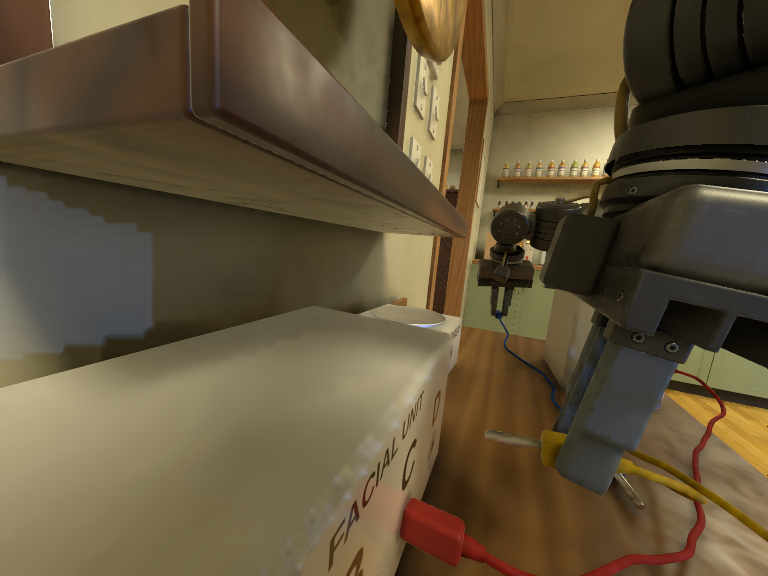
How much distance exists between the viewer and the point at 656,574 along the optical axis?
162 millimetres

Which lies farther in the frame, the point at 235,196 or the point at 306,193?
the point at 235,196

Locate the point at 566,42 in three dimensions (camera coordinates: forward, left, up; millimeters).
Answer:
(1975, -1284, 1727)

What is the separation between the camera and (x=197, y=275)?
0.754 ft

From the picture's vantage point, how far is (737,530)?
0.195 meters

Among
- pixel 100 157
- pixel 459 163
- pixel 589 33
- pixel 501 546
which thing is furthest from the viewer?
pixel 459 163

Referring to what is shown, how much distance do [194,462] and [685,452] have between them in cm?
41.3

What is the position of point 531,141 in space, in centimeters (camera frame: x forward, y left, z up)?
(284.4, -149.5, 148.4)

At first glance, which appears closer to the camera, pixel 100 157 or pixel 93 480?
pixel 93 480

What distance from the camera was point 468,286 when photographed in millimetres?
2871

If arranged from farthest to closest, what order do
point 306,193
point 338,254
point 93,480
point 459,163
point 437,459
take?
point 459,163, point 338,254, point 437,459, point 306,193, point 93,480

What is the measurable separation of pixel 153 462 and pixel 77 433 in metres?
0.031

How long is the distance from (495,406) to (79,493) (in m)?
0.341

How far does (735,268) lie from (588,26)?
2.726m

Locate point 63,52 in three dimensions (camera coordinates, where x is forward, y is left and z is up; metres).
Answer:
(0.073, 0.083, 0.061)

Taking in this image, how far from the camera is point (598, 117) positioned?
2.625 meters

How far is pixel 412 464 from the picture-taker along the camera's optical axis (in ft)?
0.488

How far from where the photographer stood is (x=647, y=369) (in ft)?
0.385

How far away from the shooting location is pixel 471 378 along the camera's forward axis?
393 millimetres

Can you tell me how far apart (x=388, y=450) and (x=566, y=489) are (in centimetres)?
20.2

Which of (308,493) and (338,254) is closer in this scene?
(308,493)

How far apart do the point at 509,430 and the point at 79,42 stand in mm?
359

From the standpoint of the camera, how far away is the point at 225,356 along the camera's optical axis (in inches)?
5.79
